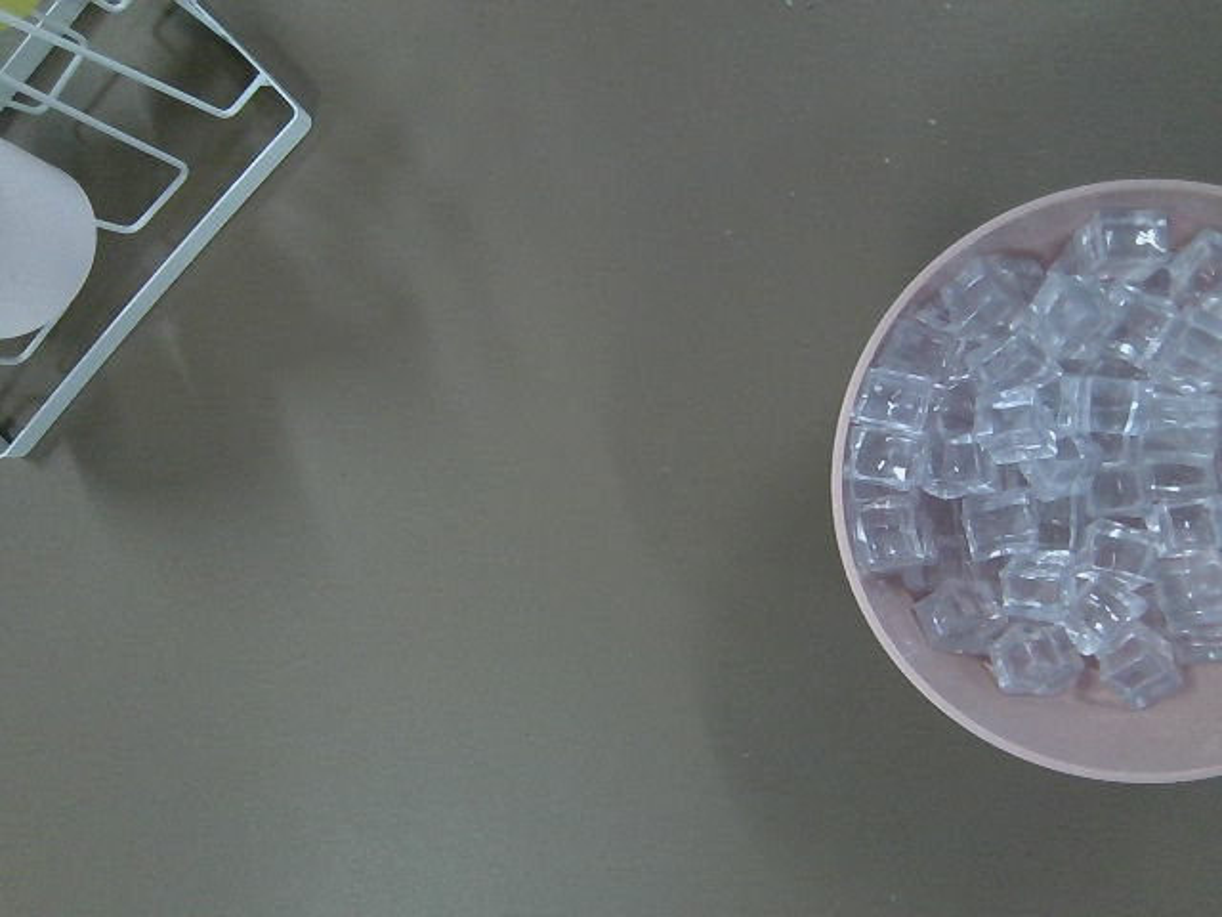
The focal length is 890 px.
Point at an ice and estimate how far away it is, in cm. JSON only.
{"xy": [1033, 658], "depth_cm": 34.1}
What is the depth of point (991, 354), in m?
0.324
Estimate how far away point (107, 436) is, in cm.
44.1
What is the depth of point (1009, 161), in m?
0.383
